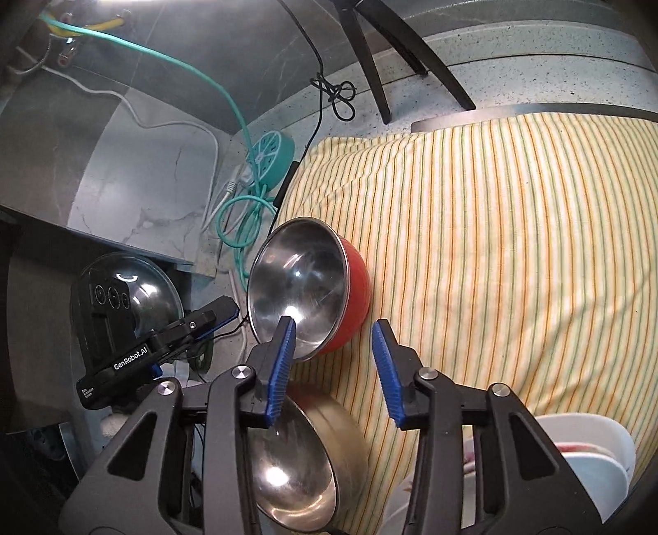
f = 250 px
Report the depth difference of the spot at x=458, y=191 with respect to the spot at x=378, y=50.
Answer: -74 millimetres
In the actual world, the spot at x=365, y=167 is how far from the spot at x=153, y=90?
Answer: 458 millimetres
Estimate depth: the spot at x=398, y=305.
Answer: 188 millimetres
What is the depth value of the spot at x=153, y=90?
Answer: 318 millimetres
